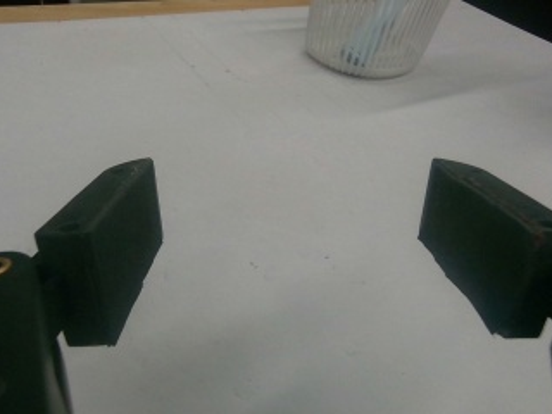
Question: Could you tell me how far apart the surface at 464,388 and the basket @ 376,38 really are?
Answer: 28.3 cm

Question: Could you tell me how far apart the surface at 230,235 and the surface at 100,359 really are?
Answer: 8.3 cm

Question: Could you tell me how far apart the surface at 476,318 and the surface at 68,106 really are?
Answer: 28.4 cm

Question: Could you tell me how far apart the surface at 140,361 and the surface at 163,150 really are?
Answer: 13.6 cm

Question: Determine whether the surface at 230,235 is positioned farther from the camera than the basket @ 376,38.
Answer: no

